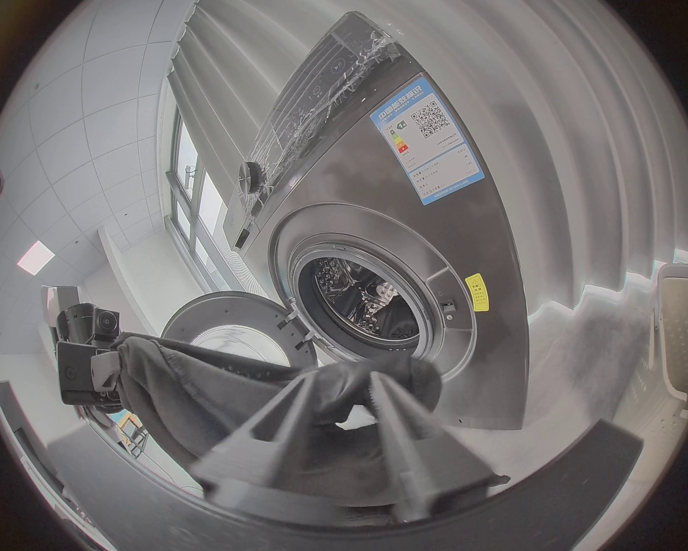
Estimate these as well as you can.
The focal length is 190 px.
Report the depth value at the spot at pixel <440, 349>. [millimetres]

284 millimetres

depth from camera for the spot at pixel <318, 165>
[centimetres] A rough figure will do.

21 centimetres

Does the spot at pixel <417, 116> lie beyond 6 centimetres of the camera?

yes

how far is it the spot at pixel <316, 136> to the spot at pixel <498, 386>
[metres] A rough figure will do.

0.48 metres

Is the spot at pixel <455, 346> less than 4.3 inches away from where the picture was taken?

no

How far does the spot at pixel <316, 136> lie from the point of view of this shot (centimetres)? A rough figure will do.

19 centimetres

